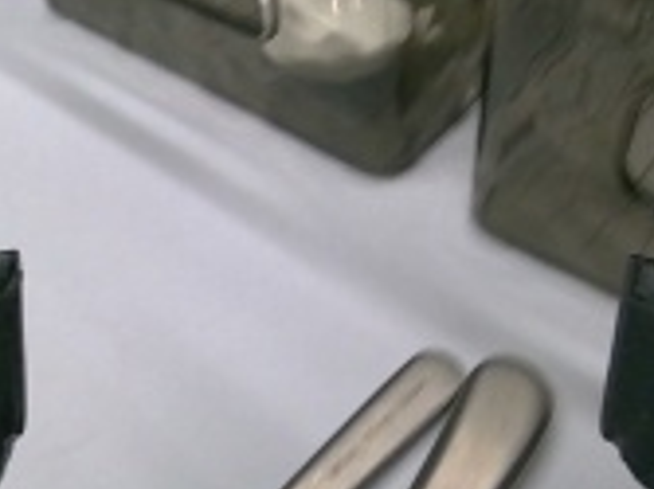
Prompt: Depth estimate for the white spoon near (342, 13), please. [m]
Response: Approx. 0.191 meters

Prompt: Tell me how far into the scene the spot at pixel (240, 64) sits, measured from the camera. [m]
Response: Approx. 0.228 meters

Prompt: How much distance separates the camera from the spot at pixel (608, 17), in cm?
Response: Approx. 15.1 centimeters

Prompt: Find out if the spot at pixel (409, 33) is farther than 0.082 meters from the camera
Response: Yes

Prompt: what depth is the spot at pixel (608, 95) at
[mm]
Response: Approx. 162 millimeters

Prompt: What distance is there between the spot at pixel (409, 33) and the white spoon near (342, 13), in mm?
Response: Approx. 16 millimeters

